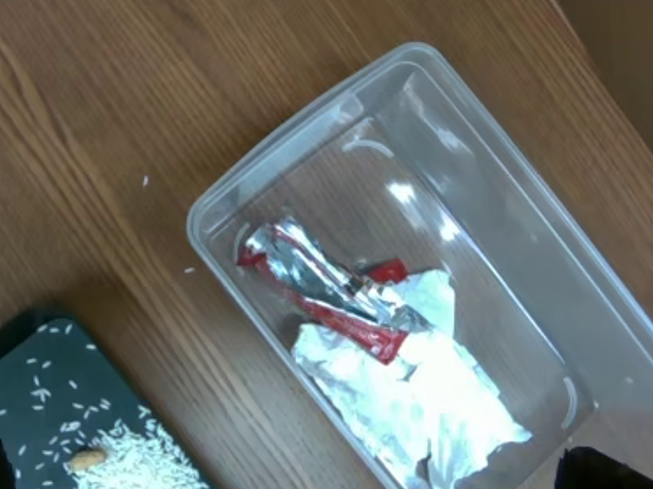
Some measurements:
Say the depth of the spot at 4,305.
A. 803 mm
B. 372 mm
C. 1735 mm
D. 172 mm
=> B
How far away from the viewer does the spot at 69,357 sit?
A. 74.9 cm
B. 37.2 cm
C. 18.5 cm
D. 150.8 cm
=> B
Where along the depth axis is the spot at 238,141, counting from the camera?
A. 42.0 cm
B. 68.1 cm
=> A
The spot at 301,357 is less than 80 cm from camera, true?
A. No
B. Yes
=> B
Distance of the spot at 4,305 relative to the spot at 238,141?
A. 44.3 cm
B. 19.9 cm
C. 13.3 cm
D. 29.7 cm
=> B
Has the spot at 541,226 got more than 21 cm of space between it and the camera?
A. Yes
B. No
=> A
